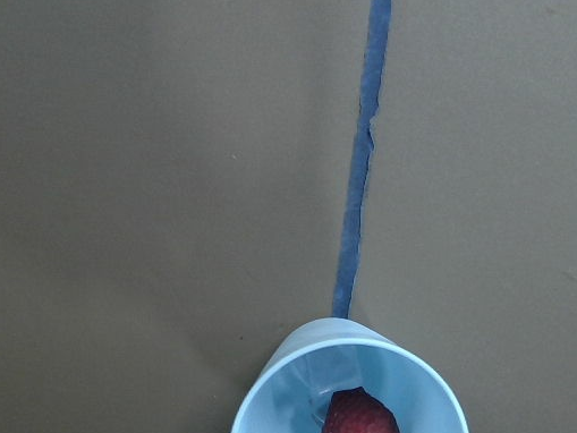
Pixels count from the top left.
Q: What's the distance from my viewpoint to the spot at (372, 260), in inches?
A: Depth: 9.7 inches.
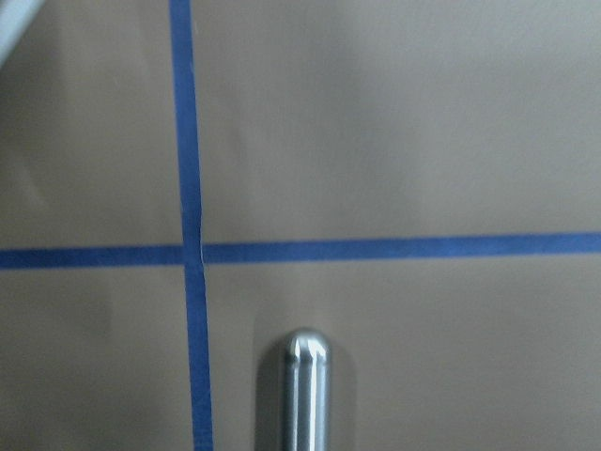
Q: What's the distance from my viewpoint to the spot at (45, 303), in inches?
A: Depth: 8.5 inches.
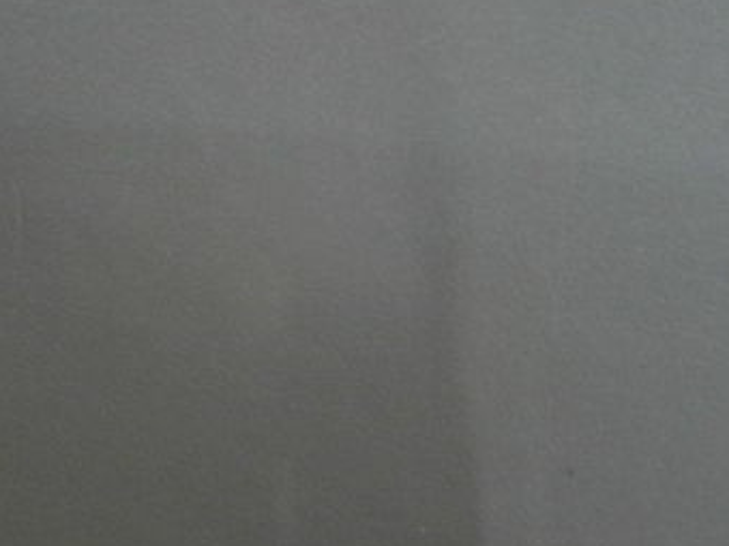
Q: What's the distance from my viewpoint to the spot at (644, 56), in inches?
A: Depth: 6.8 inches.
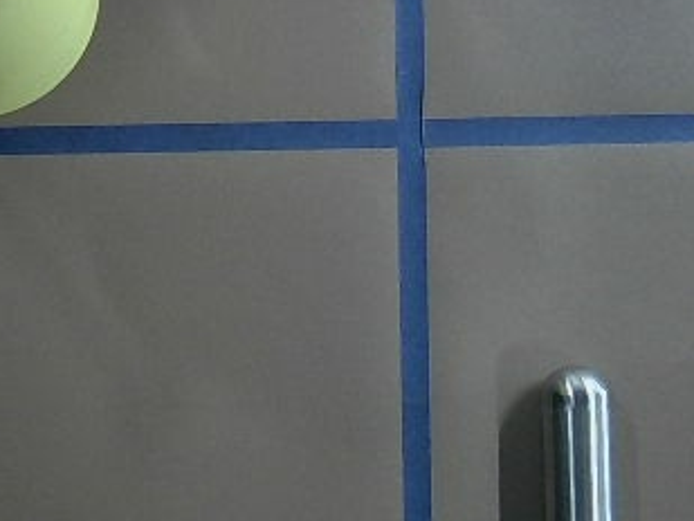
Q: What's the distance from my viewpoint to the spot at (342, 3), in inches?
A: Depth: 14.2 inches.
